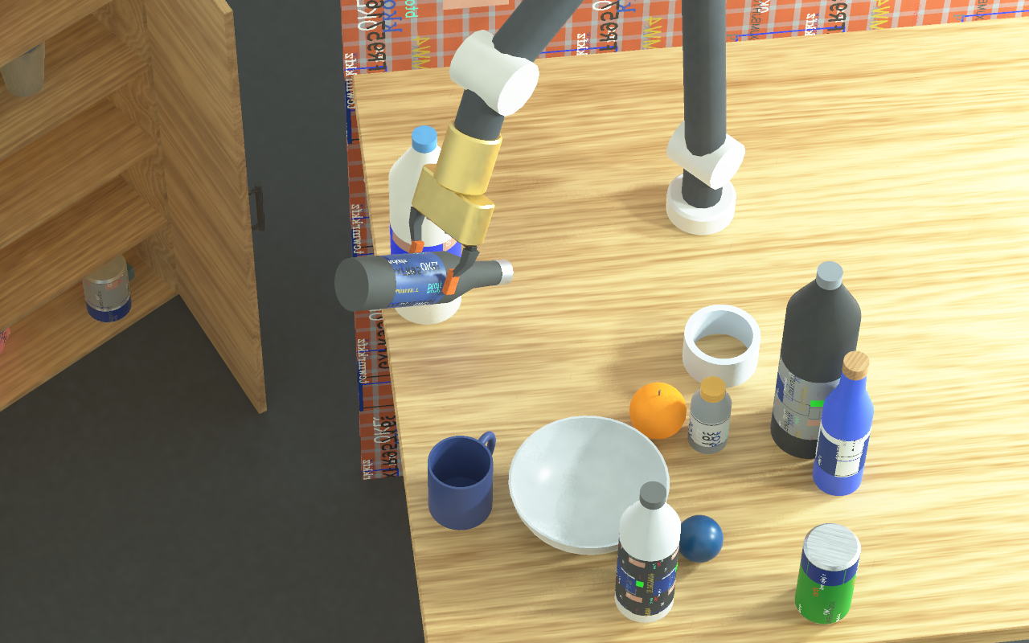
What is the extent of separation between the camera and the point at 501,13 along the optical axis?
4.063 m

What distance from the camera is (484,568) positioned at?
3.641 metres

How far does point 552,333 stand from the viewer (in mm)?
3858

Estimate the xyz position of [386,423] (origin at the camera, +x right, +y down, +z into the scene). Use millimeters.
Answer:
(-199, 159, 4759)

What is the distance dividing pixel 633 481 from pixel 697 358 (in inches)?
7.36

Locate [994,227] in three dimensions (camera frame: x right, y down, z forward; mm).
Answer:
(621, -122, 3974)

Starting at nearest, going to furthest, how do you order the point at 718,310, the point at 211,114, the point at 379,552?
1. the point at 718,310
2. the point at 211,114
3. the point at 379,552

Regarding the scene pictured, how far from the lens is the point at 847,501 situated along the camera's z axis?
3708 mm

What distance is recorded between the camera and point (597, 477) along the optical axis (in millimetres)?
3716

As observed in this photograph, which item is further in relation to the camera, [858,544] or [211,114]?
[211,114]

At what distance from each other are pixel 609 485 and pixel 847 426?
30.6 cm

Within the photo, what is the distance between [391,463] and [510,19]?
1.573 meters

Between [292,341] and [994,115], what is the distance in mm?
1412

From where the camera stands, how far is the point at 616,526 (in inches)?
144.70

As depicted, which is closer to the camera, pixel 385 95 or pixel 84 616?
pixel 385 95

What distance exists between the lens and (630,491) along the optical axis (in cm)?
370.0

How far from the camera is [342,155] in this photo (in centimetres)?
528.4
